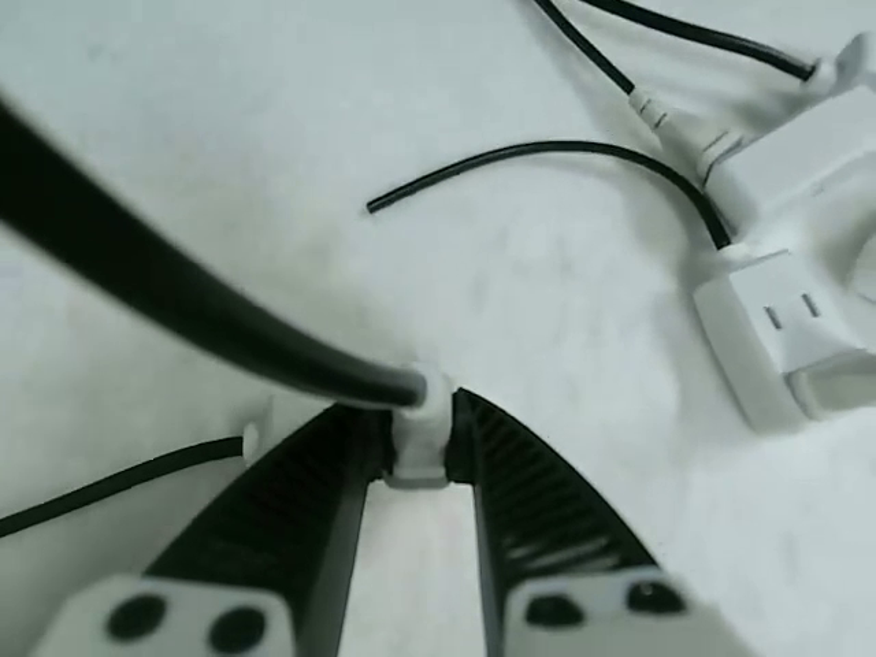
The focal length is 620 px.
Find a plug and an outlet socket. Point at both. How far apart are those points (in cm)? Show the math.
Plug: at (415, 449), depth ≈ 12.4 cm
Outlet socket: at (789, 329), depth ≈ 16.9 cm
Gap across the image ≈ 10.3 cm
Depth gap = 16.9 - 12.4 = 4.5 cm
Straight-line distance = √(gap across the image² + depth gap²) = √(10.3² + 4.5²) = 11.2 cm
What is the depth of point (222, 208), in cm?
19.8
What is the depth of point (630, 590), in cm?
7.7
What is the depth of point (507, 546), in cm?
8.8
